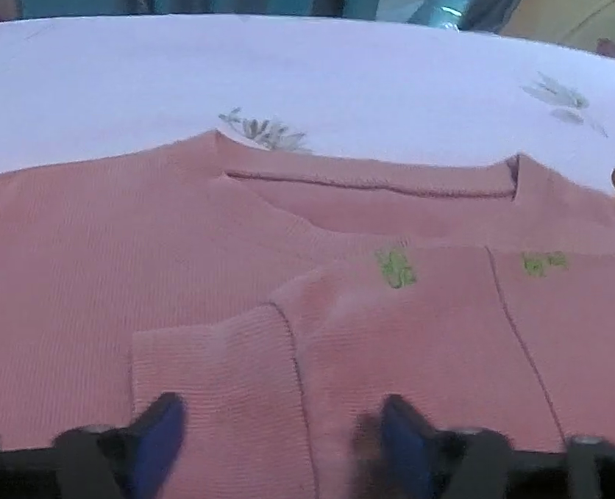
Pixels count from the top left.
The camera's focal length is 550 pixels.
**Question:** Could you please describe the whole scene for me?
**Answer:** A pink ribbed garment with a round neckline lies partly folded on a pale surface decorated with leafy or floral prints. Two small green markings are visible on the garment, and the dark, blurry tips of a gripper appear along the bottom edge. Some teal and yellowish things can be seen in the background at the top.

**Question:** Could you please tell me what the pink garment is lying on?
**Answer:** A pale cloth with a leafy print

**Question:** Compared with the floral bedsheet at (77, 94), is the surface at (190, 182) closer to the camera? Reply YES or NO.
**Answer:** YES.

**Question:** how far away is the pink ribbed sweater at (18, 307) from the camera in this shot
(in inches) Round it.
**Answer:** 7

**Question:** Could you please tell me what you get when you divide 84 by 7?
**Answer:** Dividing 84 by 7 gives 12.

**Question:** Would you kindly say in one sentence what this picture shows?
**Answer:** It shows a partly folded pink ribbed top lying on a pale, leaf-patterned cloth, with dark gripper tips at the bottom of the view.

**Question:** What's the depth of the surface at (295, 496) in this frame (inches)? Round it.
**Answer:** 6

